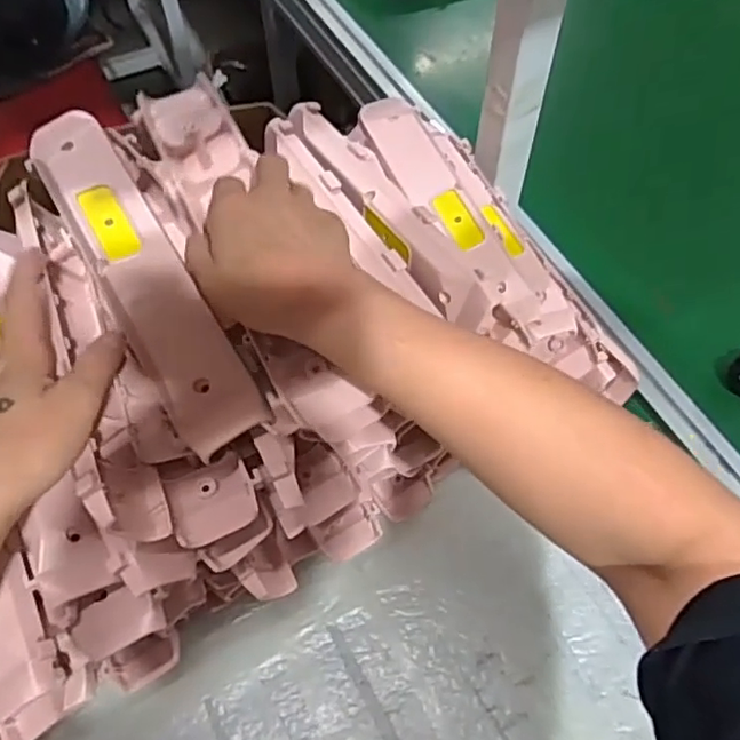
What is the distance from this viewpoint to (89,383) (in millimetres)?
350

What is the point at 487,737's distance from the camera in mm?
518

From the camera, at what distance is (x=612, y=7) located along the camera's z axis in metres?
1.143

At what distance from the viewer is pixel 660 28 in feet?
3.581

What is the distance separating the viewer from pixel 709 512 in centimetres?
27.0

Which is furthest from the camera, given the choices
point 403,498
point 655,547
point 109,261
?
point 403,498

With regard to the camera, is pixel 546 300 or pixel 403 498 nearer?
pixel 546 300

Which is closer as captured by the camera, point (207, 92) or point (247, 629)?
point (207, 92)

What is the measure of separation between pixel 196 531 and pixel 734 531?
28.5 cm

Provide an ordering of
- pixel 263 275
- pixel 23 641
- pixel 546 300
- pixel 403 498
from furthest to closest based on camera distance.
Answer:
pixel 403 498
pixel 546 300
pixel 23 641
pixel 263 275

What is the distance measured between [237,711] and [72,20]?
138.5cm

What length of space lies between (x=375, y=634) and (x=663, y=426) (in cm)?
34.4

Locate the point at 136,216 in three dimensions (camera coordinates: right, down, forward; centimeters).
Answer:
(-14.8, -9.7, 43.9)

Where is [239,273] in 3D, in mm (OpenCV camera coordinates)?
(-65, -48, 345)

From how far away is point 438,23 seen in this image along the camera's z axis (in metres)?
1.054

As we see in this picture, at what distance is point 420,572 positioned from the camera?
57.5 cm

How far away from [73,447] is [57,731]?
1.041ft

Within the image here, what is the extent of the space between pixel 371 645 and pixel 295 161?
0.398 metres

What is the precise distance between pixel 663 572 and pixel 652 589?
0.038 feet

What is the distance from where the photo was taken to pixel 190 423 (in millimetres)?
383

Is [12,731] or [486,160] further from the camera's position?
[486,160]

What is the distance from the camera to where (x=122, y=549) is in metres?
0.380

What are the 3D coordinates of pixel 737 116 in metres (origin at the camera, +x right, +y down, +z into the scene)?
(0.550, -0.379, 0.996)
